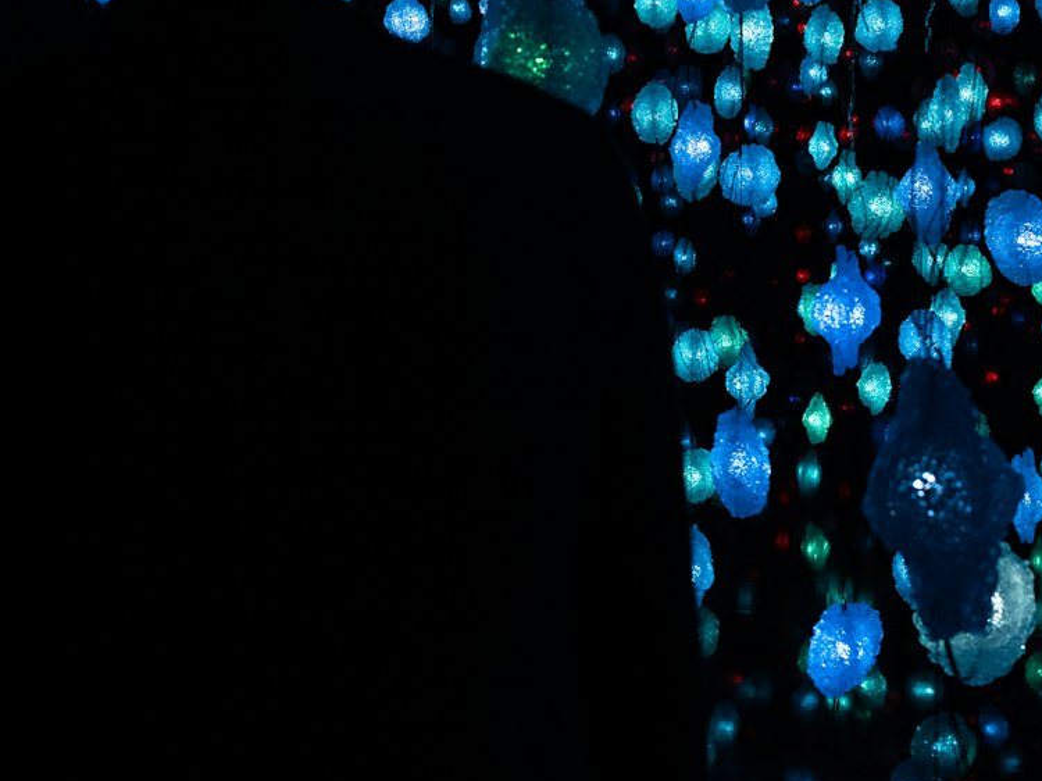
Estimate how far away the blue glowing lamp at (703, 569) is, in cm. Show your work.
Edge pixels: (697, 526), (700, 604)
Physical size: about 16.1 cm
Apparent size = sqrt((700 - 697)^2 + (604 - 526)^2) = 78 px
Focal length: about 1940 px
Distance from the camera = focal length * physical size / apparent size = 1940 * 16.1 / 78 = 400.4 cm
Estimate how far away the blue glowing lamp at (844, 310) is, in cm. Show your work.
Edge pixels: (843, 246), (836, 374)
Physical size: about 24.7 cm
Apparent size = sqrt((843 - 836)^2 + (374 - 246)^2) = 128 px
Distance from the camera = focal length * physical size / apparent size = 1940 * 24.7 / 128 = 374.4 cm
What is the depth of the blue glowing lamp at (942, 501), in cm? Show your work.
Edge pixels: (914, 360), (944, 641)
Physical size: about 30.0 cm
Apparent size = sqrt((944 - 914)^2 + (641 - 360)^2) = 283 px
Distance from the camera = focal length * physical size / apparent size = 1940 * 30.0 / 283 = 205.7 cm
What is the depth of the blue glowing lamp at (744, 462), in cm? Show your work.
Edge pixels: (733, 407), (748, 517)
Physical size: about 21.0 cm
Apparent size = sqrt((748 - 733)^2 + (517 - 407)^2) = 111 px
Distance from the camera = focal length * physical size / apparent size = 1940 * 21.0 / 111 = 367.0 cm
